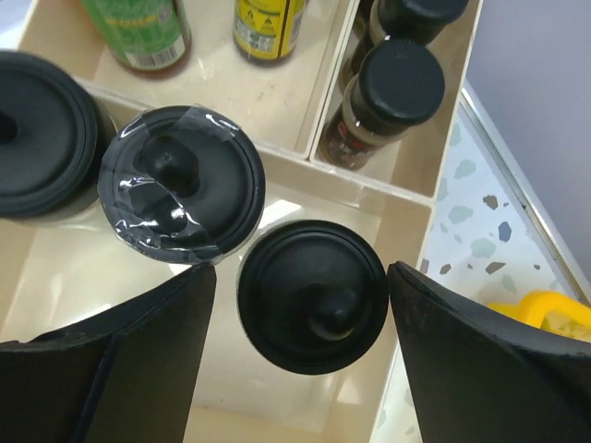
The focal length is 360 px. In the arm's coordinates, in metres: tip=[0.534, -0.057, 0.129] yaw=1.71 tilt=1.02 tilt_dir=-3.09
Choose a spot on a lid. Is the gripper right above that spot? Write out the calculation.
Lid: at (312, 286)
Going straight down, the gripper lands at: (299, 270)
Gap right in the picture: about 0.003 m
Gap up in the picture: about -0.006 m
Picture right, in the arm's axes = (cos(yaw), sin(yaw)) = (cos(1.71), sin(1.71)) = (-0.139, 0.990)
Picture up, in the arm's axes = (-sin(yaw), cos(yaw)) = (-0.990, -0.139)
Move = gap right * picture right + gap up * picture up = 0.003 * (-0.139, 0.990) + (-0.006) * (-0.990, -0.139) = (0.006, 0.004) m
Goal = tip + move = (0.534, -0.057) + (0.006, 0.004) = (0.540, -0.053) m
Length of the move = sqrt(0.006^2 + 0.004^2) = 0.007 m
Lined up (within 0.02 m)? 0.007 < 0.02, so yes
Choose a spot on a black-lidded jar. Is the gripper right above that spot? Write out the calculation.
Black-lidded jar: at (397, 91)
Going straight down, the gripper lands at: (299, 270)
Gap right in the picture: about 0.043 m
Gap up in the picture: about 0.080 m
Picture right, in the arm's axes = (cos(yaw), sin(yaw)) = (cos(1.71), sin(1.71)) = (-0.139, 0.990)
Picture up, in the arm's axes = (-sin(yaw), cos(yaw)) = (-0.990, -0.139)
Move = gap right * picture right + gap up * picture up = 0.043 * (-0.139, 0.990) + 0.080 * (-0.990, -0.139) = (-0.085, 0.031) m
Goal = tip + move = (0.534, -0.057) + (-0.085, 0.031) = (0.449, -0.026) m
Length of the move = sqrt((-0.085)^2 + 0.031^2) = 0.090 m
Lined up (within 0.02 m)? 0.090 >= 0.02, so no
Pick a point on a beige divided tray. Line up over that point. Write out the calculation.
Beige divided tray: at (68, 271)
Going straight down, the gripper lands at: (299, 270)
Gap right in the picture: about -0.134 m
Gap up in the picture: about 0.001 m
Picture right, in the arm's axes = (cos(yaw), sin(yaw)) = (cos(1.71), sin(1.71)) = (-0.139, 0.990)
Picture up, in the arm's axes = (-sin(yaw), cos(yaw)) = (-0.990, -0.139)
Move = gap right * picture right + gap up * picture up = -0.134 * (-0.139, 0.990) + 0.001 * (-0.990, -0.139) = (0.018, -0.133) m
Goal = tip + move = (0.534, -0.057) + (0.018, -0.133) = (0.552, -0.190) m
Length of the move = sqrt(0.018^2 + (-0.133)^2) = 0.134 m
Lined up to begin with (within 0.02 m)? 0.134 >= 0.02, so no
